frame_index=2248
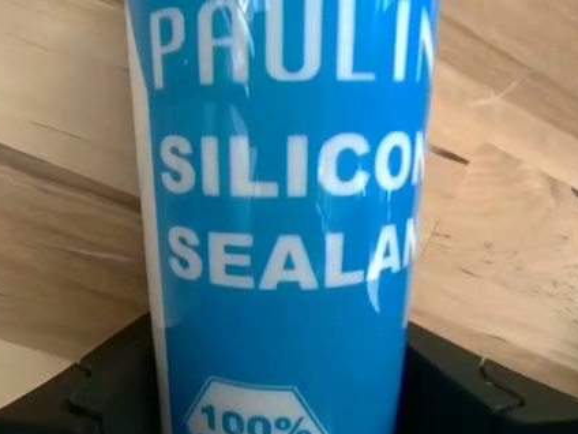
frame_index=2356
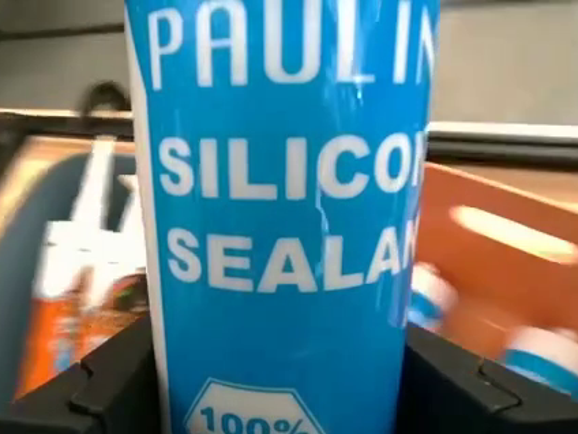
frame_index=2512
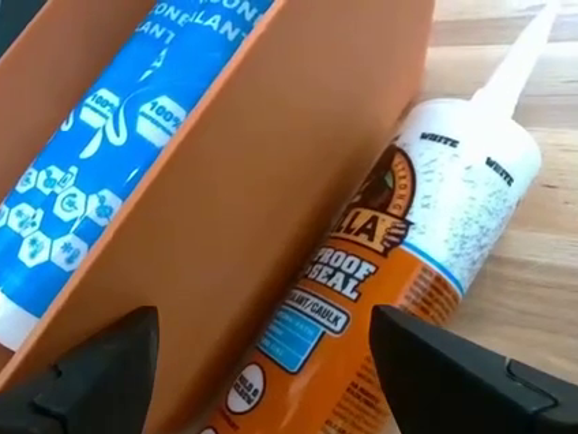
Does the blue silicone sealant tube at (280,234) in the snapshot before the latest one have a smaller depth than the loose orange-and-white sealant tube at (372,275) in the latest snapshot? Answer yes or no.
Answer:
yes
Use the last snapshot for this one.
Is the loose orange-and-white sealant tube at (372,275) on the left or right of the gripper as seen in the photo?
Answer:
right
